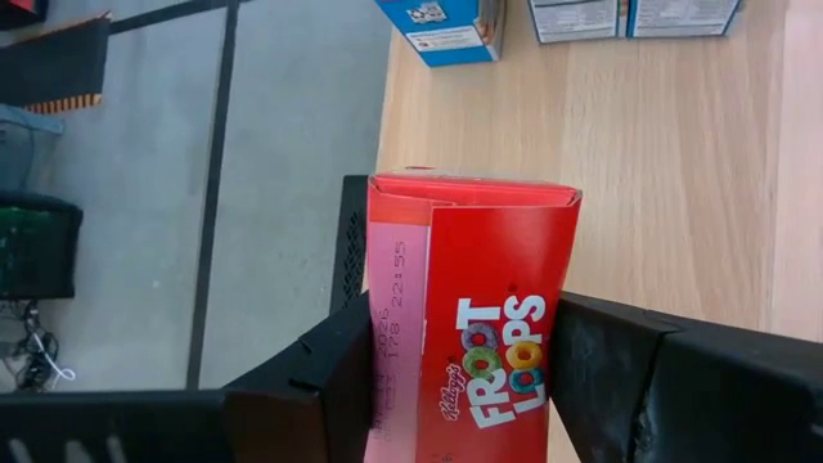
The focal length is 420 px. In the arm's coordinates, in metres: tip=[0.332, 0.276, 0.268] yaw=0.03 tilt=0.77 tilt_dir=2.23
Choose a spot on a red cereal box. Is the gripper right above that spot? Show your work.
Red cereal box: pixel (470, 239)
Going straight down, the gripper lands at: (453, 308)
Offset right in the picture ≈ 0.018 m
Offset up in the picture ≈ 0.009 m
Picture right, in the arm's axes = (cos(yaw), sin(yaw)) = (cos(0.03), sin(0.03)) = (1.000, 0.030)
Picture up, in the arm's axes = (-sin(yaw), cos(yaw)) = (-0.030, 1.000)
Move = offset right × picture right + offset up × picture up = 0.018 × (1.000, 0.030) + 0.009 × (-0.030, 1.000) = (0.018, 0.010) m
New position = tip + move = (0.332, 0.276) + (0.018, 0.010) = (0.350, 0.286) m
Distance to move = √(0.018² + 0.010²) = 0.021 m
Lined up (within 0.02 m)? 0.021 ≥ 0.02, so no
